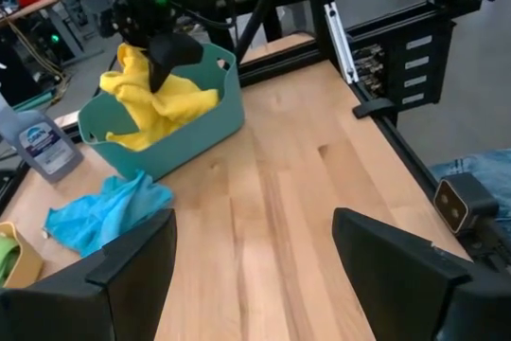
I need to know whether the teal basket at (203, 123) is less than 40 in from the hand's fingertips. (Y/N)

Y

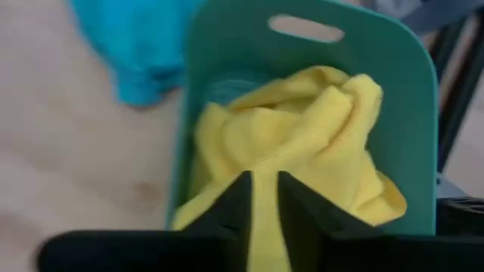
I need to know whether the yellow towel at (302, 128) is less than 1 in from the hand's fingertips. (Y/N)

N

